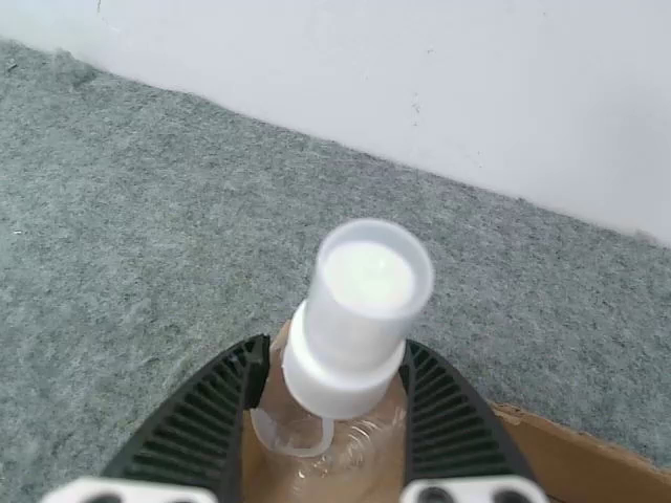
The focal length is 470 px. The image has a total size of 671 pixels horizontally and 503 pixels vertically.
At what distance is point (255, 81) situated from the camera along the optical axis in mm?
329

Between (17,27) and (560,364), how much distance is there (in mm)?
479

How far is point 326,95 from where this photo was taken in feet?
1.03

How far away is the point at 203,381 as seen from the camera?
0.10m

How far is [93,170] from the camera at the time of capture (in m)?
0.30

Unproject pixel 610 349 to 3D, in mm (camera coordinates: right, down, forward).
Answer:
(136, 50, 244)

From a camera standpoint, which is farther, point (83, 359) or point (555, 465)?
point (83, 359)

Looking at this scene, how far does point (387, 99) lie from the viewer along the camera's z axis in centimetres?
29.8

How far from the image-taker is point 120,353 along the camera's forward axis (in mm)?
229

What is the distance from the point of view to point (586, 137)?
26.6 cm

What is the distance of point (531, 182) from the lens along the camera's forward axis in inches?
11.85

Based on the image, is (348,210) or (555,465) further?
(348,210)

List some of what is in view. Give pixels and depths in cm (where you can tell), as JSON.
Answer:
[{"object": "cardboard box", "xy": [570, 461], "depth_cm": 17.4}, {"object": "clear bottle", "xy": [350, 430]}]

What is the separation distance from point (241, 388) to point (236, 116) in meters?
0.28

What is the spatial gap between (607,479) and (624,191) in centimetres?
17.5

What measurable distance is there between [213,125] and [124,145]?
6.1 centimetres

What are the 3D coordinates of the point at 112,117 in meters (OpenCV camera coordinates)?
(-0.168, -0.097, 0.342)
